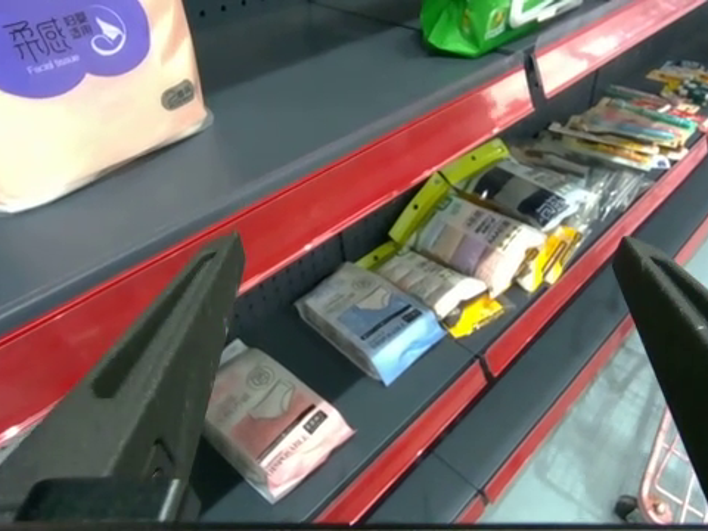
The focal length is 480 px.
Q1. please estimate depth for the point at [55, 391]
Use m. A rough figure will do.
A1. about 0.24 meters

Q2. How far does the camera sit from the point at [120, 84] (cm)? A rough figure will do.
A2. about 28 centimeters

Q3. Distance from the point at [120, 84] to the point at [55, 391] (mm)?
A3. about 166 millimeters

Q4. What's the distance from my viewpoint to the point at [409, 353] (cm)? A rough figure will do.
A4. about 66 centimeters

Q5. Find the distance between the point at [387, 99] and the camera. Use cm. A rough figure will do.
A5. about 35 centimeters

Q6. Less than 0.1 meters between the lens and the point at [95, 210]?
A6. no

